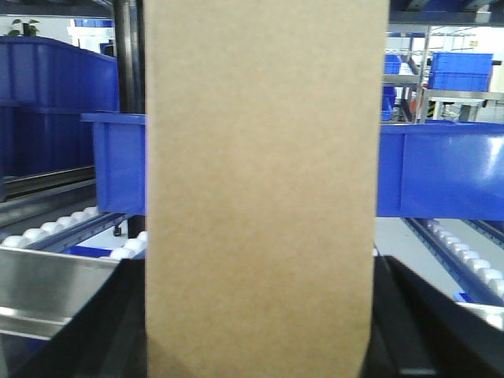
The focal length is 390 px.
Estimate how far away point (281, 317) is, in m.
0.082
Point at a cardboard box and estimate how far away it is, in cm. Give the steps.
Pixel: (260, 181)
Edge pixels: (148, 189), (376, 189)
Span in the image = 376 - 148 = 228 px
Actual span ≈ 4.6 cm
Distance from the camera = focal length × actual span / span in the image = 390 × 4.6 / 228 = 7.9 cm
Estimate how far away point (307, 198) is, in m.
0.079
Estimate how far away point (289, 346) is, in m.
0.083
